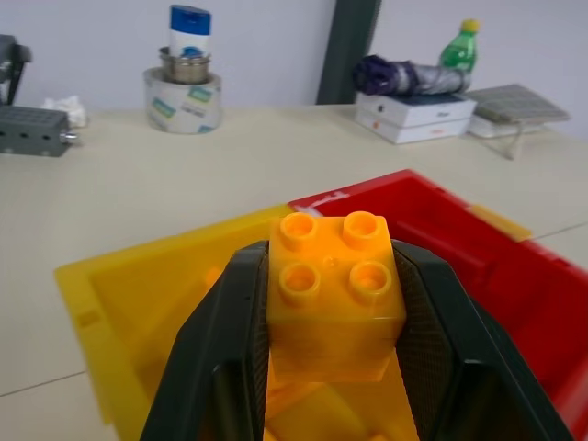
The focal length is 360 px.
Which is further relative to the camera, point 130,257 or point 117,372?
point 130,257

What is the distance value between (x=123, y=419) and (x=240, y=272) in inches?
2.66

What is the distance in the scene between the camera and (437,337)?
0.205 ft

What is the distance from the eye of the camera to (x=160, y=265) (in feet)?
0.56

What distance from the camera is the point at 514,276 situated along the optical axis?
0.730 ft

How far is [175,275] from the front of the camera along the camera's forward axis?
0.578 ft

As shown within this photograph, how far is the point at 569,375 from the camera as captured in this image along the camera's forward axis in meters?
0.18

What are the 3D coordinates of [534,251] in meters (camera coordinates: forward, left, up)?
(0.214, -0.143, -0.017)

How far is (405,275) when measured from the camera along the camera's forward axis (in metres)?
0.08

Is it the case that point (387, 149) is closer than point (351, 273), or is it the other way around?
point (351, 273)

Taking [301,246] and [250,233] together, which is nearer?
[301,246]

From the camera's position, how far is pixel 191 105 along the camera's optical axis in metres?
0.43

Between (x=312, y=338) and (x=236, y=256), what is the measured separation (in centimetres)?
2.5

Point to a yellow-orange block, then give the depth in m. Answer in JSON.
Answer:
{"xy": [333, 294], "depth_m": 0.080}

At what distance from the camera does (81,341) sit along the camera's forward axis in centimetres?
12.6

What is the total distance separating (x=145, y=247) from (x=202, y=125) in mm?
315

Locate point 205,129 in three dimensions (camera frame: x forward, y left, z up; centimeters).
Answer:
(45.4, 11.0, 11.6)

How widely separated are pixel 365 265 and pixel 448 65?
67.5 centimetres
